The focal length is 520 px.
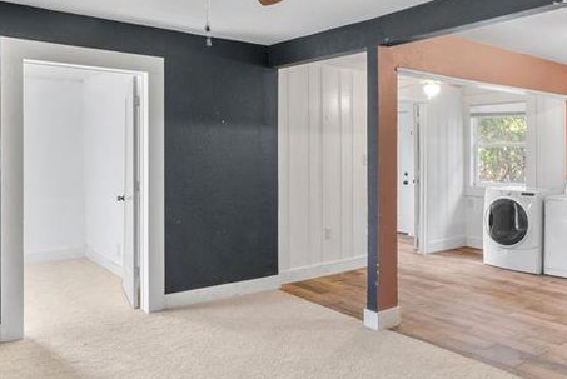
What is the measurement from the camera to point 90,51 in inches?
161

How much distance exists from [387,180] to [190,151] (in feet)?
5.77

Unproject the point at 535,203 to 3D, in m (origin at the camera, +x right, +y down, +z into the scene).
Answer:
(2.76, 0.15, 5.51)

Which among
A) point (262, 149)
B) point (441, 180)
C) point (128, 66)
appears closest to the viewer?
point (128, 66)

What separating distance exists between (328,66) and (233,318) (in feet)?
9.25

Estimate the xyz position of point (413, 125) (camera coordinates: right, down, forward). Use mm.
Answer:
(1727, -848, 6712)

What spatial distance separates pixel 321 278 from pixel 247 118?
1.86m

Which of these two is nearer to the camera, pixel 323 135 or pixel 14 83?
pixel 14 83

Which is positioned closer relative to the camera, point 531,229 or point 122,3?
point 122,3

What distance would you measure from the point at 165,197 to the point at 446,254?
3850 millimetres

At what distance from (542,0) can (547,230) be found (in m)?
3.43

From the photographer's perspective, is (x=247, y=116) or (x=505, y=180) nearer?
(x=247, y=116)

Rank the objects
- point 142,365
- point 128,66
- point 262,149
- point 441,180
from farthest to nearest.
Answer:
1. point 441,180
2. point 262,149
3. point 128,66
4. point 142,365

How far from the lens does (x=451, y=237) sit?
23.0 ft

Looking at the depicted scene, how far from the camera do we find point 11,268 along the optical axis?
3.89 meters

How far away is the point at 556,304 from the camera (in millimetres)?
4412

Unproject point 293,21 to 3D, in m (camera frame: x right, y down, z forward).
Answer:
(0.09, -1.32, 4.06)

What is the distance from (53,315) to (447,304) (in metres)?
3.25

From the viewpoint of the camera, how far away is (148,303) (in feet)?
14.6

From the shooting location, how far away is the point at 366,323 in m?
3.99

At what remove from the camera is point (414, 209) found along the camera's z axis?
6.89 m

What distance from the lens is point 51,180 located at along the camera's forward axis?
655cm

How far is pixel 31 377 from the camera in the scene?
3.29m
